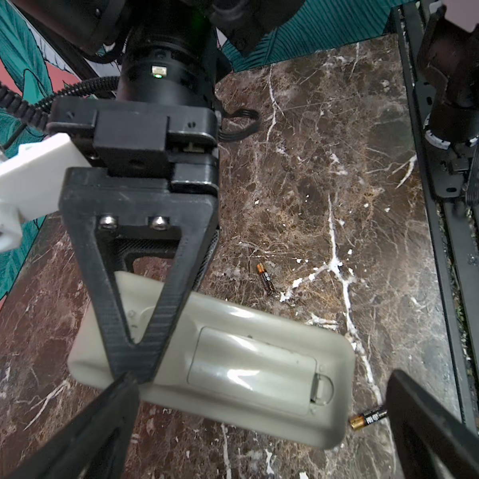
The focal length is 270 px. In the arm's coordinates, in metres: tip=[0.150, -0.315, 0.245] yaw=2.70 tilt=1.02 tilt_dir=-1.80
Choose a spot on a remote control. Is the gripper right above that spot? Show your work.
Remote control: pixel (249, 364)
Going straight down, the gripper lands at: (280, 388)
Offset right in the picture ≈ -0.012 m
Offset up in the picture ≈ 0.009 m
Picture right, in the arm's axes = (cos(yaw), sin(yaw)) = (cos(2.70), sin(2.70)) = (-0.904, 0.427)
Picture up, in the arm's axes = (-sin(yaw), cos(yaw)) = (-0.427, -0.904)
Move = offset right × picture right + offset up × picture up = -0.012 × (-0.904, 0.427) + 0.009 × (-0.427, -0.904) = (0.007, -0.013) m
Target = tip + move = (0.150, -0.315) + (0.007, -0.013) = (0.157, -0.328) m
Distance to move = √(0.007² + (-0.013)²) = 0.015 m
Lined up (within 0.02 m)? 0.015 < 0.02, so yes
